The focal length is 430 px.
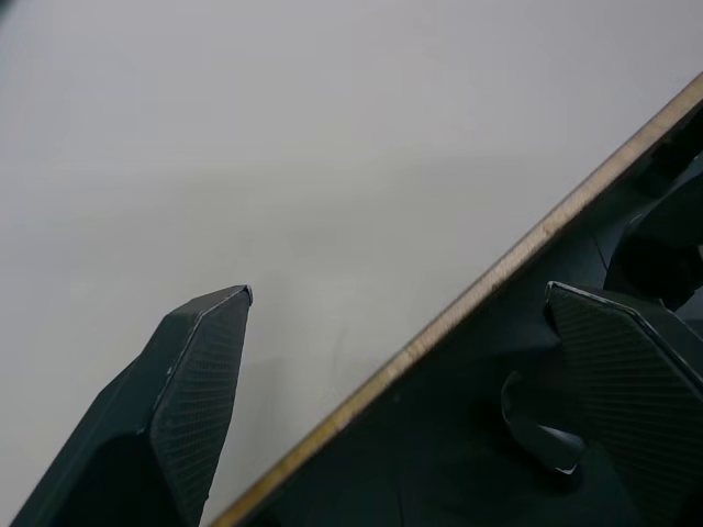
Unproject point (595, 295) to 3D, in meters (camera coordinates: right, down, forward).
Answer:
(0.047, 0.006, 0.083)

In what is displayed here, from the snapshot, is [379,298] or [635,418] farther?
[379,298]

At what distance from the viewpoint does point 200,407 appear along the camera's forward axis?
0.226 ft

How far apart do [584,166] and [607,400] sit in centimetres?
7.0

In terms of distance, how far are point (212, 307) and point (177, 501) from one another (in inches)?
1.19

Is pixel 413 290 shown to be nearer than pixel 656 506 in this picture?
No

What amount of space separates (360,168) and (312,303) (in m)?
0.04

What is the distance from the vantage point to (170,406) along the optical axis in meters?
0.06

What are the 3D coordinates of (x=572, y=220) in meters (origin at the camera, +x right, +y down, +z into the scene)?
(0.060, -0.012, 0.116)

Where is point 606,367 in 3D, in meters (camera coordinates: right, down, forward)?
(0.046, 0.019, 0.077)

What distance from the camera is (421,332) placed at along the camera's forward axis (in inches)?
4.30

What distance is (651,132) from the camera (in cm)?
12.0

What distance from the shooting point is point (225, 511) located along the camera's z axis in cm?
9.8

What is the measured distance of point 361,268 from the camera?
0.389 feet

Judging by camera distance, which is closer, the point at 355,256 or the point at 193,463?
the point at 193,463

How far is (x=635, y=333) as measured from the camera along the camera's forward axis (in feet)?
0.23

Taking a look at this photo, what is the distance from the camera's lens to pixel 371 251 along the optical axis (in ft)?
0.40

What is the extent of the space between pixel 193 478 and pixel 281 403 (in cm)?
4.1

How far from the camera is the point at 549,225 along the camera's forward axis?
0.12m

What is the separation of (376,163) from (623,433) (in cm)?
9.2
